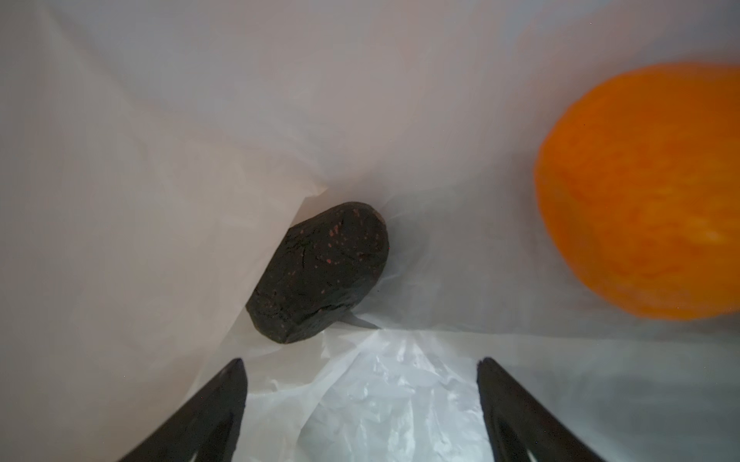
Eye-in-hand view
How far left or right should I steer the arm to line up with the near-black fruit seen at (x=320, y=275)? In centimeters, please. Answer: I'd say 2.0 cm left.
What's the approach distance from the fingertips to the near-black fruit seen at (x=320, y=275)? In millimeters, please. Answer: Still 33 mm.
